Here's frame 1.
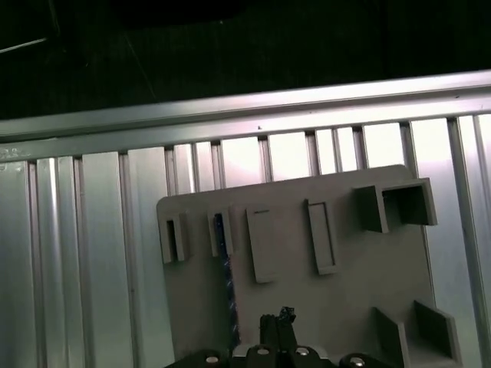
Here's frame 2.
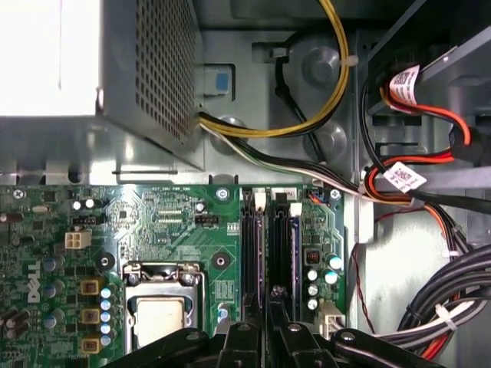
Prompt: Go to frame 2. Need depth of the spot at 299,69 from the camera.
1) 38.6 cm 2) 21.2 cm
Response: 2) 21.2 cm

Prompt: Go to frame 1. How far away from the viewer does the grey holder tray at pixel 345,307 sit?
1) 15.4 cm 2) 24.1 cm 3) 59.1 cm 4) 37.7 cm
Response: 2) 24.1 cm

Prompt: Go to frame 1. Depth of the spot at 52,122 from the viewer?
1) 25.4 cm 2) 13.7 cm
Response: 1) 25.4 cm

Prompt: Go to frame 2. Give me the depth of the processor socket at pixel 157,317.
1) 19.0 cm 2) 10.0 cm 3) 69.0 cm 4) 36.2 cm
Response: 1) 19.0 cm

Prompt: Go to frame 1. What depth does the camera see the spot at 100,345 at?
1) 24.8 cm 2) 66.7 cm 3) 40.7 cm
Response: 1) 24.8 cm

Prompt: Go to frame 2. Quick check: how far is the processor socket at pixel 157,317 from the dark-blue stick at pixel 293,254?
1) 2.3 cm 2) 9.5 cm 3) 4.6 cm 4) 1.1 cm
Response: 2) 9.5 cm

